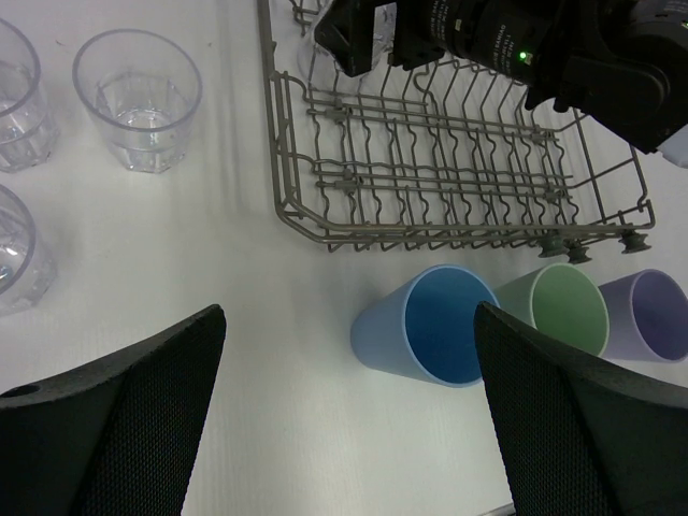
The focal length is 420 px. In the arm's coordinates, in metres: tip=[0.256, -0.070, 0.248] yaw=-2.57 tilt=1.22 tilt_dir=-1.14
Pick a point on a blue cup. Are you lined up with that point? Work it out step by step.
Blue cup: pixel (435, 326)
Where the gripper would land if lowered straight down: (248, 361)
Offset right in the image: about 0.153 m
Offset up in the image: about 0.030 m
Image right, in the arm's axes = (cos(yaw), sin(yaw)) = (cos(-2.57), sin(-2.57)) = (-0.841, -0.541)
Image up, in the arm's axes = (-sin(yaw), cos(yaw)) = (0.541, -0.841)
Move = offset right * image right + offset up * image up = 0.153 * (-0.841, -0.541) + 0.030 * (0.541, -0.841) = (-0.112, -0.108) m
Target = tip + move = (0.256, -0.070) + (-0.112, -0.108) = (0.144, -0.178) m
Length of the move = sqrt((-0.112)^2 + (-0.108)^2) = 0.156 m
Lined up (within 0.02 m)? 0.156 >= 0.02, so no
